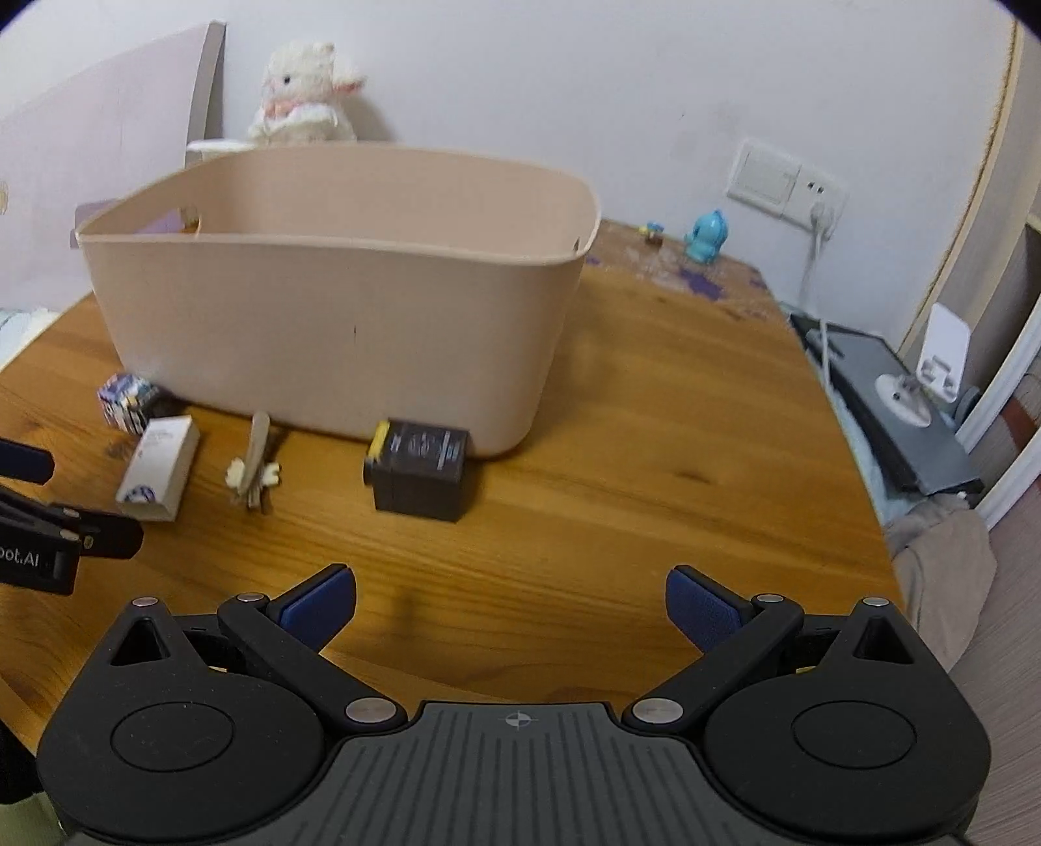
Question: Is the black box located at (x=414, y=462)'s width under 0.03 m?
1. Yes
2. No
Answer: 2.

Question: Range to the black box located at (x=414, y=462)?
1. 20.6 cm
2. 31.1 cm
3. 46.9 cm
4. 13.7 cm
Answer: 1.

